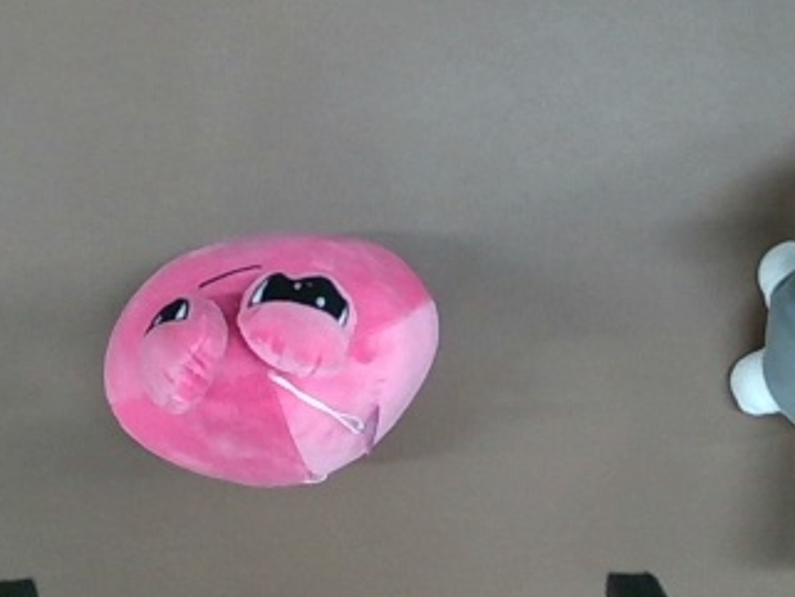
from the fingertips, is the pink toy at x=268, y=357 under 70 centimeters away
yes
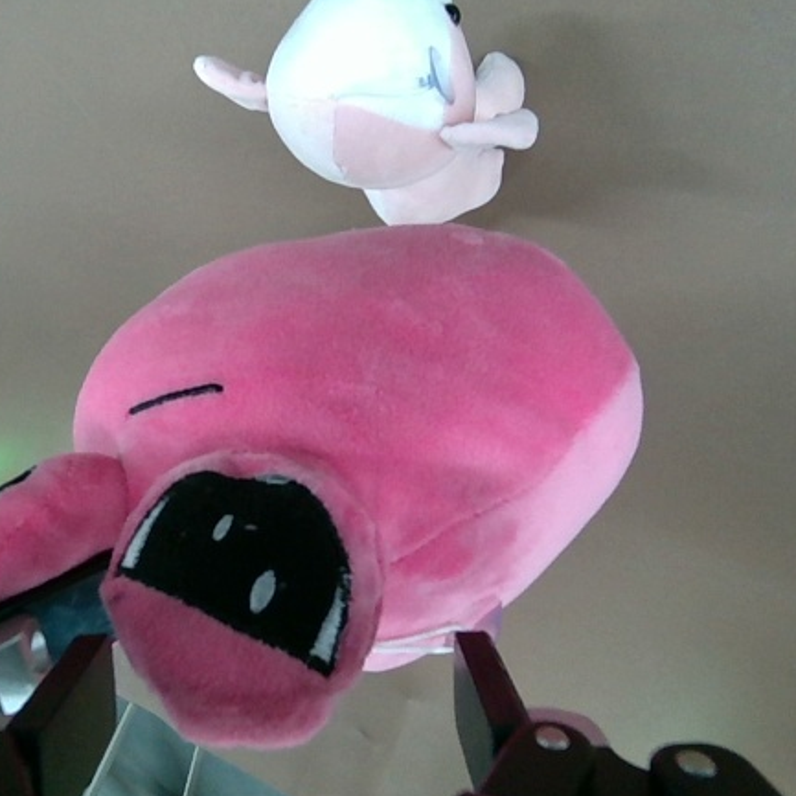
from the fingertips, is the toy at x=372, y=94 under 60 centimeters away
yes
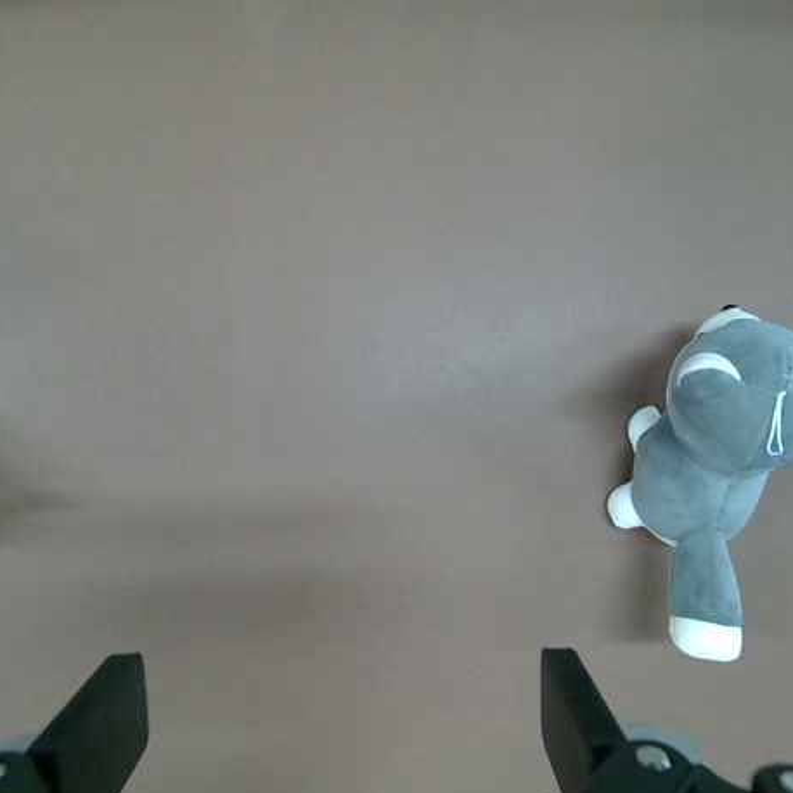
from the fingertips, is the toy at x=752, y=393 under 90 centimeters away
yes
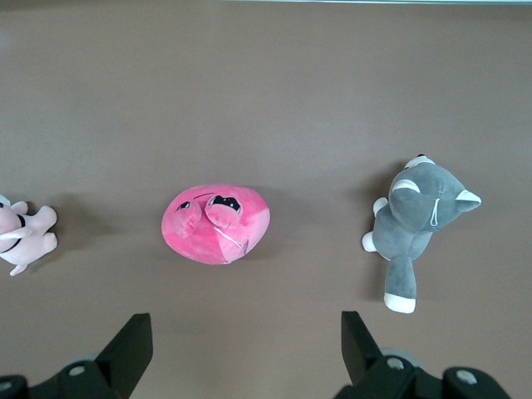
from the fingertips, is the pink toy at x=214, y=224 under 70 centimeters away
yes
